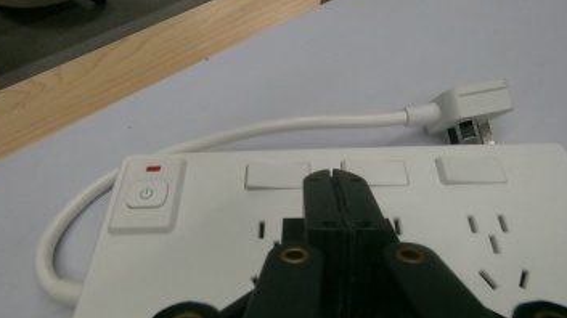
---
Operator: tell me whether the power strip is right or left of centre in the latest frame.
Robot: right
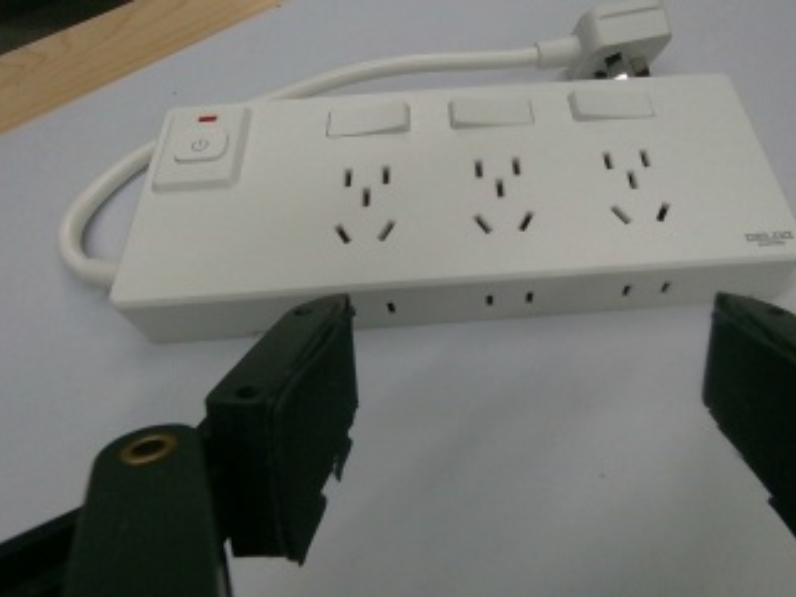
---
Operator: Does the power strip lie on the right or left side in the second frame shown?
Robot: right
